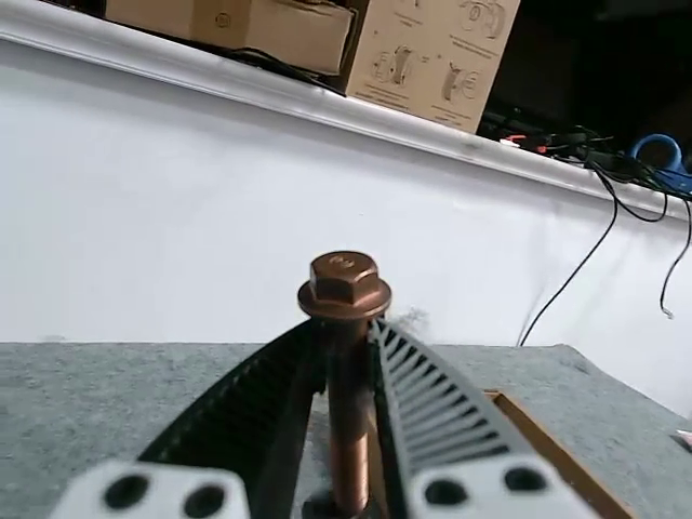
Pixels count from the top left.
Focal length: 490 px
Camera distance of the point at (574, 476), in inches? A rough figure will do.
Looks like 14 inches.
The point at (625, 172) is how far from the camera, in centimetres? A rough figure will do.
73 centimetres or so.
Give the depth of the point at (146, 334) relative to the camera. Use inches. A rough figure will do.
It's about 18 inches away.
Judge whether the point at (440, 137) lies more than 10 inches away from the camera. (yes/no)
yes
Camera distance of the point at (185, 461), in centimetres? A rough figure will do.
Its depth is about 8 centimetres.
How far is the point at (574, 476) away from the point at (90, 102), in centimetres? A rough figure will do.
Somewhere around 46 centimetres.
